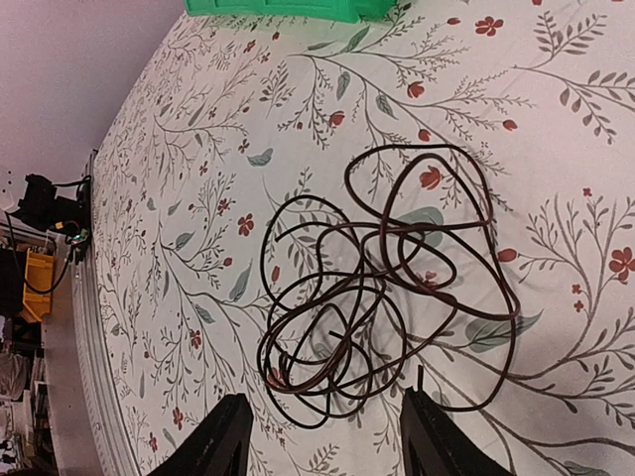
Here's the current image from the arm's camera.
Point (x=34, y=245) is at a depth of 689 millimetres.
From the viewpoint of this photo, point (x=285, y=253) is 201 millimetres away.
From the lens, point (x=568, y=398) is about 95 millimetres away.
Looking through the camera, point (x=554, y=438) is about 93 millimetres away.
The camera is separated from point (x=319, y=25) by 240 millimetres.
The range from the camera to point (x=97, y=122) is 640 millimetres.
The estimated depth of point (x=65, y=100) from the camera is 560 millimetres.
